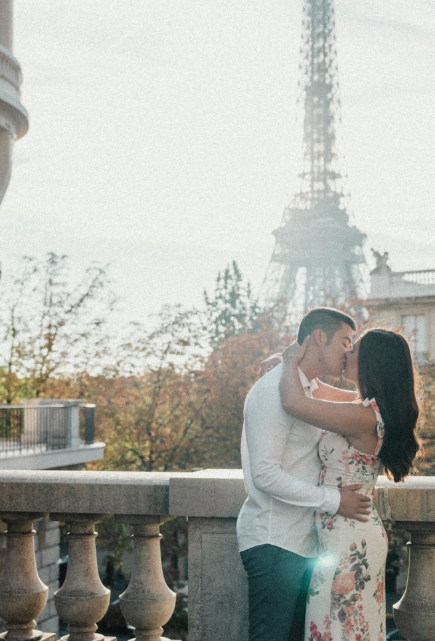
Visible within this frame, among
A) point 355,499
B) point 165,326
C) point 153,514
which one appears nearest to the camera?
point 355,499

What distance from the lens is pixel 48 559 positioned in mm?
20578

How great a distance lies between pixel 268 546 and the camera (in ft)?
11.5

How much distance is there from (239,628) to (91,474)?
3.74 feet

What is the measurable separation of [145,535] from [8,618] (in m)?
0.94

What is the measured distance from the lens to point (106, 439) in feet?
106

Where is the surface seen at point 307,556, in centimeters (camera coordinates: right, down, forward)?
(40, 105, 355)

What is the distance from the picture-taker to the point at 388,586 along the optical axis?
2617 cm

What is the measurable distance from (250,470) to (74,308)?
3125 centimetres

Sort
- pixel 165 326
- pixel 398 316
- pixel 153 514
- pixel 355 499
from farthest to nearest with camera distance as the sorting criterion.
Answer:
pixel 398 316 > pixel 165 326 > pixel 153 514 > pixel 355 499

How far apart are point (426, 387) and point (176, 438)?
8.79 m

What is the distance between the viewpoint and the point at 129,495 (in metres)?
4.15

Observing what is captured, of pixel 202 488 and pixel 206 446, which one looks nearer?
pixel 202 488

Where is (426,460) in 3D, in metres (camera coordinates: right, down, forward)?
(6.52, 4.40, 24.81)

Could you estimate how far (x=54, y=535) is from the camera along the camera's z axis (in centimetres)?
2072

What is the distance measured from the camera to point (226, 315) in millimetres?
57457

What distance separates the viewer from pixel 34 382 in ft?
111

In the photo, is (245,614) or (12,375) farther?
(12,375)

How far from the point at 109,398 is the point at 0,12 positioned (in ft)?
49.6

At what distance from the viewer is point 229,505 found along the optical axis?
13.0ft

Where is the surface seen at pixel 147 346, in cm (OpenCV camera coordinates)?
(-268, 103, 3140)

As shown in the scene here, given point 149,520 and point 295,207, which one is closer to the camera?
point 149,520

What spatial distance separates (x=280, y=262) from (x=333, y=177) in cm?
803
